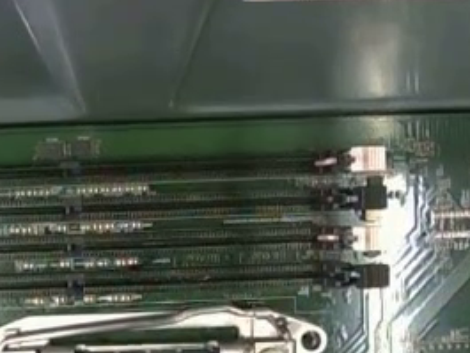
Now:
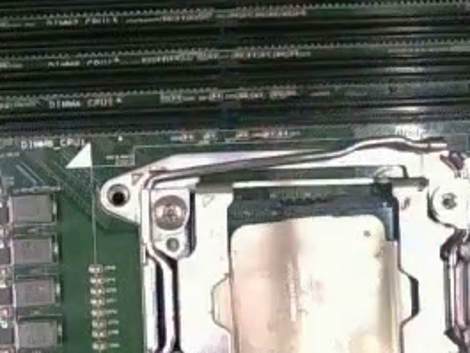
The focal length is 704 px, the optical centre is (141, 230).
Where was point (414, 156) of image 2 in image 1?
[244, 321]
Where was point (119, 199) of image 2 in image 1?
out of view
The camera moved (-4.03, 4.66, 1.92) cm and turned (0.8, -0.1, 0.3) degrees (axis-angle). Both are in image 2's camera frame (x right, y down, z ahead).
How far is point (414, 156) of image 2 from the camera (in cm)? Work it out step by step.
Match in image 1: (244, 321)
Lens distortion: small
Corrected for the turn = (244, 321) rotated by (-0.8, 0.1, -0.3) degrees = (246, 330)
Disparity in y = 330 − 156 = 174 px
Pixels from centre = 330 − 230 = 100 px
Depth = (focal length × move down − pixels from centre × move ahead) ÷ disparity = (704 × 4.66 − 100 × 1.92) ÷ 174 = (3280.64 − 192) ÷ 174 = 3088.64 ÷ 174 = 17.8 cm
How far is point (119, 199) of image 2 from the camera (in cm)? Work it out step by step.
Match in image 1: out of view, so can't triangulate
Depth by eye ≈ 18.3 cm
